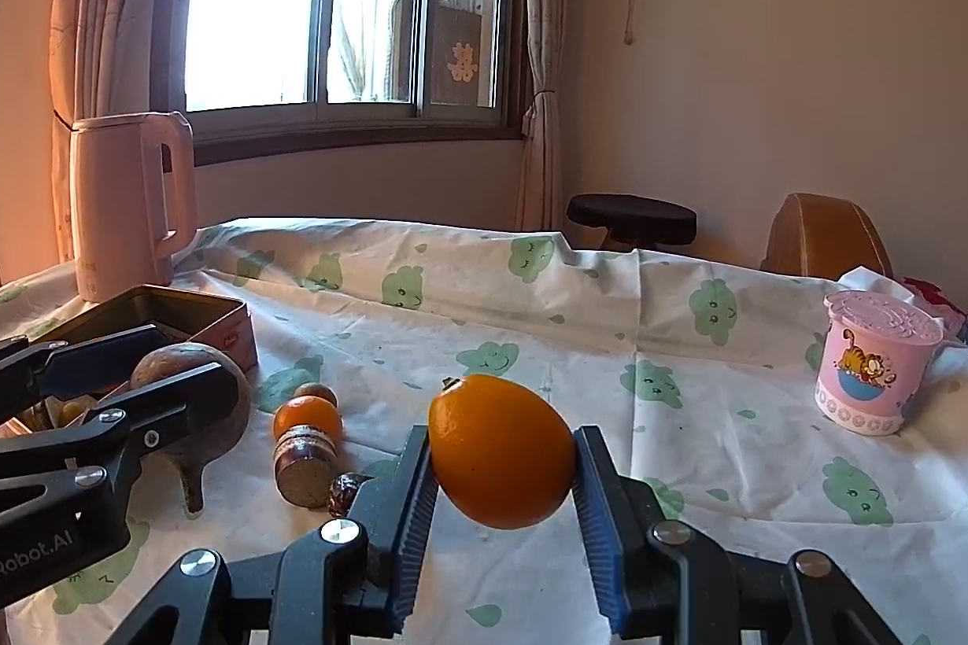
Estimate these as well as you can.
Do you think the bright orange fruit at pixel [501, 451] is narrow enough for the gripper fingers if they open to 1 cm? Return a boolean. false
Against the bright orange fruit at pixel [501, 451], is the pink cup farther from or nearer to the camera? Reply farther or closer. farther
Taking the pink cup as the reference point, is the bright orange fruit at pixel [501, 451] to the right or to the left in the picture? left
